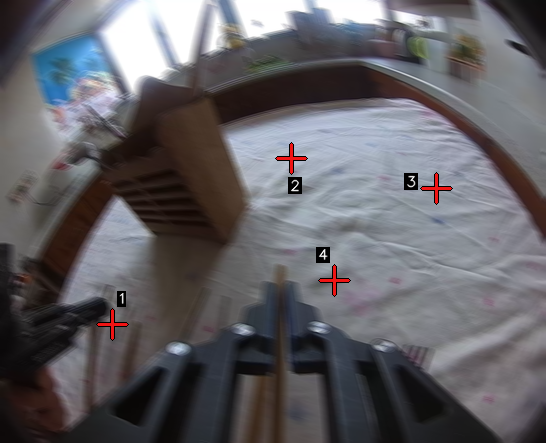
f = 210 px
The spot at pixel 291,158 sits 28.6 cm from the camera.
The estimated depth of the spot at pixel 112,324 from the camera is 17.8 cm.
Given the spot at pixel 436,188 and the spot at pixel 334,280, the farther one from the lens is the spot at pixel 436,188.
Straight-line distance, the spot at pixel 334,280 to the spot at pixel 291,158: 19.5 cm.
